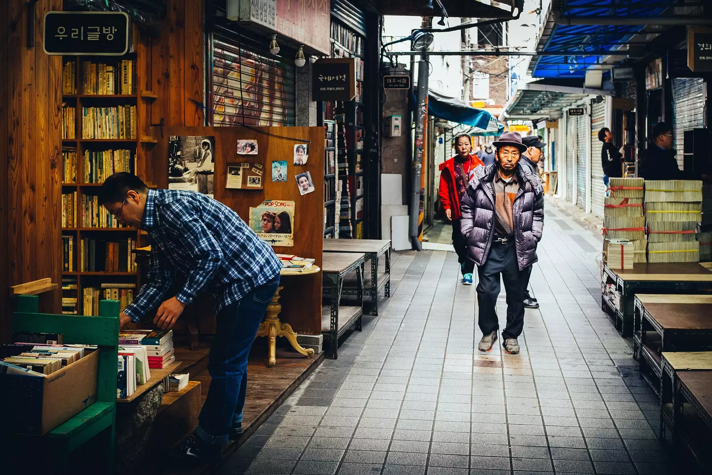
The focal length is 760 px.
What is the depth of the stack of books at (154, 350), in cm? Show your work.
Opposite edges: (119, 343), (173, 343)
Actual size ≈ 32.9 cm
Size in the image = 173 − 119 = 54 px
Distance from the camera = focal length × actual size ÷ size in the image = 760 × 32.9 ÷ 54 = 463.0 cm
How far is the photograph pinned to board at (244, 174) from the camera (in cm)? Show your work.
Opposite edges: (226, 176), (263, 176)
Actual size ≈ 31.9 cm
Size in the image = 263 − 226 = 37 px
Distance from the camera = focal length × actual size ÷ size in the image = 760 × 31.9 ÷ 37 = 655.2 cm
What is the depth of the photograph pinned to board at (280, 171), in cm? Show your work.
Opposite edges: (279, 160), (279, 181)
Actual size ≈ 18.7 cm
Size in the image = 181 − 160 = 21 px
Distance from the camera = focal length × actual size ÷ size in the image = 760 × 18.7 ÷ 21 = 676.8 cm
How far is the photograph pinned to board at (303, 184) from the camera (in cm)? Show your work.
Opposite edges: (301, 173), (308, 193)
Actual size ≈ 18.5 cm
Size in the image = √((308 − 301)² + (193 − 173)²) = 21 px
Distance from the camera = focal length × actual size ÷ size in the image = 760 × 18.5 ÷ 21 = 669.5 cm
